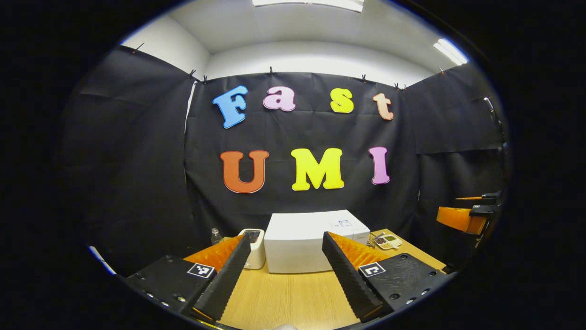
In terms of distance from the camera, does pixel [339, 86] exceed pixel [333, 244]?
Yes.

Which lies at a shorter distance from the camera: pixel [211, 160] or pixel [330, 85]?
Pixel [211, 160].

How far is pixel [277, 144] from me, looking through this camera?
0.902 m.

distance camera pixel [274, 150]
0.896 m.

